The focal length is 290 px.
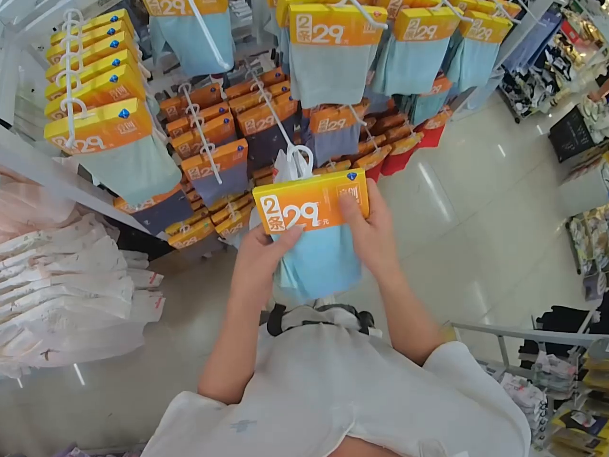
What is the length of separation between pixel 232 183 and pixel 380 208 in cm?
39.9

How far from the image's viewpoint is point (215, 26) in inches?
15.33

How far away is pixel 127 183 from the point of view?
38.5 cm

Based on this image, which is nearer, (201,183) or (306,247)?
(306,247)

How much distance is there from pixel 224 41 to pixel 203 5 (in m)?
0.082

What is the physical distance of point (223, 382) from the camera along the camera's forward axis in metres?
0.378

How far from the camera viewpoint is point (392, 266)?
367 millimetres

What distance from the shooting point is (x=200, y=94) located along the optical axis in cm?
57.0

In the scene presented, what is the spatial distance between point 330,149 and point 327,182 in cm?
39.6

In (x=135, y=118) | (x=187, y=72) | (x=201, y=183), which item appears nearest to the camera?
(x=135, y=118)

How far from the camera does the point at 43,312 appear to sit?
1.303 feet

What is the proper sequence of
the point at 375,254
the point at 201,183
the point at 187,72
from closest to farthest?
the point at 375,254
the point at 187,72
the point at 201,183

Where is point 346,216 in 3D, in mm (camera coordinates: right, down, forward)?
(50, -14, 345)

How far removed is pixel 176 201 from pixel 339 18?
0.493 meters

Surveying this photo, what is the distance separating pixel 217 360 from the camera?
1.243 ft

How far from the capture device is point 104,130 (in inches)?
10.58

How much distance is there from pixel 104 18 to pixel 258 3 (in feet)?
0.853

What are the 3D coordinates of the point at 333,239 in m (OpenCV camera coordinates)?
(0.038, 0.014, 0.374)

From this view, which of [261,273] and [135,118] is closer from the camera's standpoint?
[135,118]

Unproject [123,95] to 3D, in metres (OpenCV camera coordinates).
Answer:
(-0.218, -0.166, 0.282)

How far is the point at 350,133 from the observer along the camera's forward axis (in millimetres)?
684

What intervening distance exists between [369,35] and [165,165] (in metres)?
0.360

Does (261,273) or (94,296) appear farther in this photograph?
(94,296)
